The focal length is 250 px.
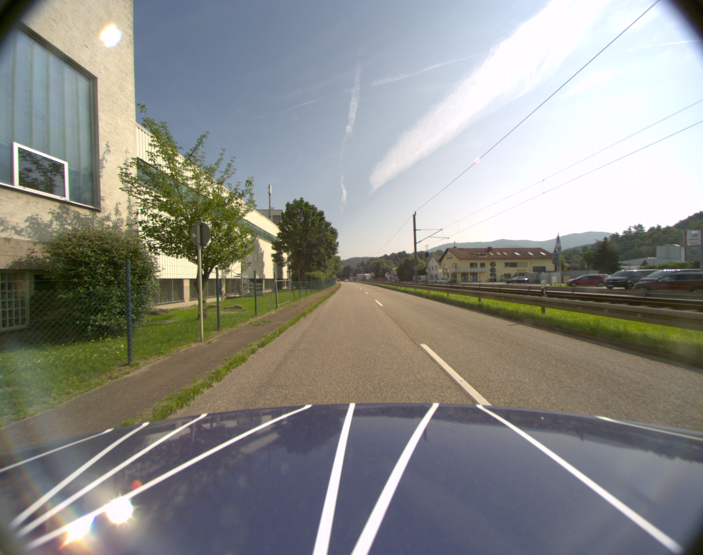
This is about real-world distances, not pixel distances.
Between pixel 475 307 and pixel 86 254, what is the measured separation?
13051 millimetres

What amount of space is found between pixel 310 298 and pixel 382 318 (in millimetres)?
11065

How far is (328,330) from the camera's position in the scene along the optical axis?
811cm

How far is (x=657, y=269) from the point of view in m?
58.1

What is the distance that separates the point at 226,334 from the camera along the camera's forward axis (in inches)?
287

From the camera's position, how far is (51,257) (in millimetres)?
5394

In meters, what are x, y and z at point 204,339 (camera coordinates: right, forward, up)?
(-3.86, 6.42, -1.55)

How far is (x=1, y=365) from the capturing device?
4.55 m

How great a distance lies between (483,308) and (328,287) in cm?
3189

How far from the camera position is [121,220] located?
7.94m

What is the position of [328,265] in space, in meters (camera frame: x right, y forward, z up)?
(-4.11, 40.84, 2.43)

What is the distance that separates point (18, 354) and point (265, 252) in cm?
2809

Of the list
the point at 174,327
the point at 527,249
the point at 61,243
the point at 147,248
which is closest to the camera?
the point at 61,243

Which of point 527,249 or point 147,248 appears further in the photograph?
point 527,249

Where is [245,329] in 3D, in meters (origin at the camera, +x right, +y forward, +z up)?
(-3.54, 8.14, -1.62)

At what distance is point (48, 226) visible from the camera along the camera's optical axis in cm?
612

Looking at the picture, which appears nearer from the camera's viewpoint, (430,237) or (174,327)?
(174,327)

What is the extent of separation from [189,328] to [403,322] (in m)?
7.16

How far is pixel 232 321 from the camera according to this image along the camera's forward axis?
363 inches

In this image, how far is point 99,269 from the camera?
560 cm

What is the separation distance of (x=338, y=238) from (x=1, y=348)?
26.5m

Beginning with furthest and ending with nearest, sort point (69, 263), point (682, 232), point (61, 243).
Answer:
point (682, 232)
point (61, 243)
point (69, 263)

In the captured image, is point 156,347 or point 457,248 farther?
point 457,248
